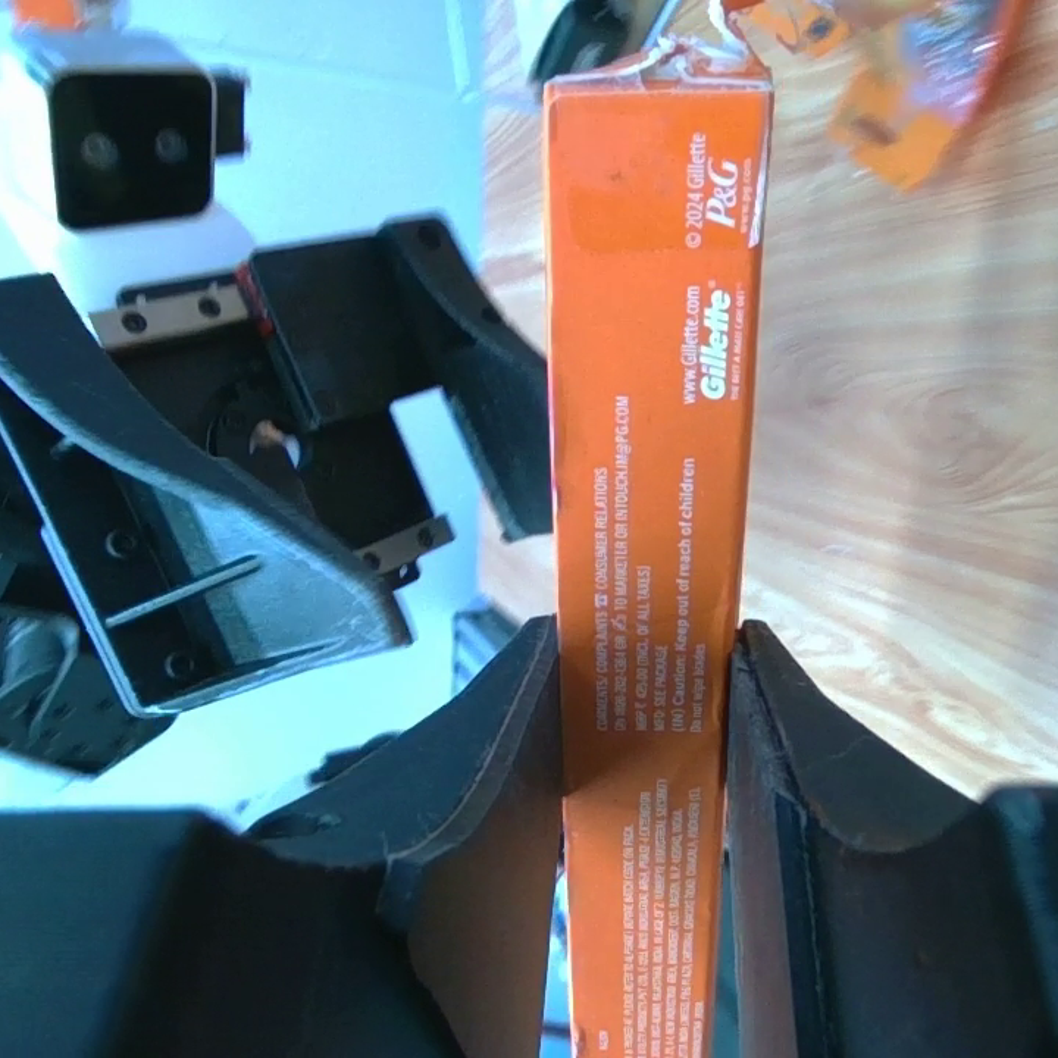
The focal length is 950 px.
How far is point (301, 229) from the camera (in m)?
0.744
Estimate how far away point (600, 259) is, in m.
0.101
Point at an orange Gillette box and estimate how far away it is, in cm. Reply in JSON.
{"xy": [656, 127], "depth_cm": 9.5}
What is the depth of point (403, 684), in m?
0.851
